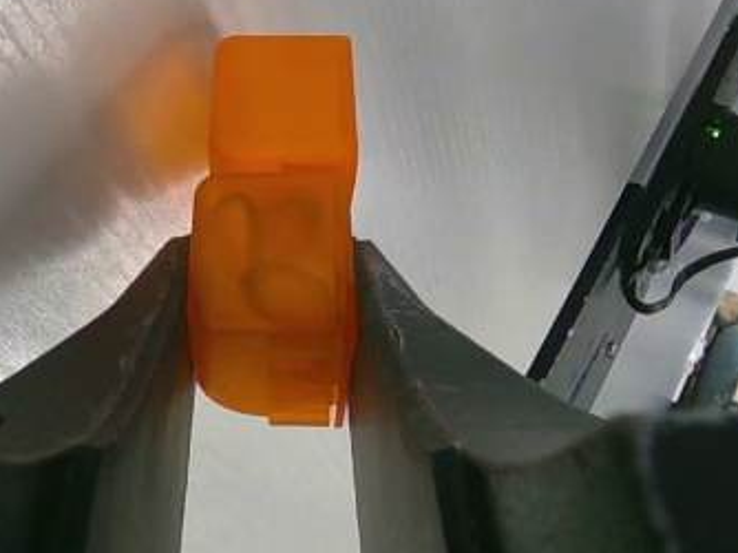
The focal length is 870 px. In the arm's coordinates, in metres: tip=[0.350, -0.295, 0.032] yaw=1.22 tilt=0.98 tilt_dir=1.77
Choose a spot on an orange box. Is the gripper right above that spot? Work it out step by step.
Orange box: at (281, 215)
Going straight down, the gripper lands at: (170, 214)
Offset right in the image ~ -0.013 m (as if seen from straight overhead; perspective puts the point's pixel right of the landing spot)
Offset up in the image ~ 0.018 m
Image right, in the arm's axes = (cos(yaw), sin(yaw)) = (cos(1.22), sin(1.22)) = (0.344, 0.939)
Image up, in the arm's axes = (-sin(yaw), cos(yaw)) = (-0.939, 0.344)
Move = offset right * image right + offset up * image up = -0.013 * (0.344, 0.939) + 0.018 * (-0.939, 0.344) = (-0.021, -0.006) m
Target = tip + move = (0.350, -0.295) + (-0.021, -0.006) = (0.329, -0.301) m
Distance to move = sqrt((-0.021)**2 + (-0.006)**2) = 0.022 m
Lined up (within 0.02 m)? 0.022 >= 0.02, so no
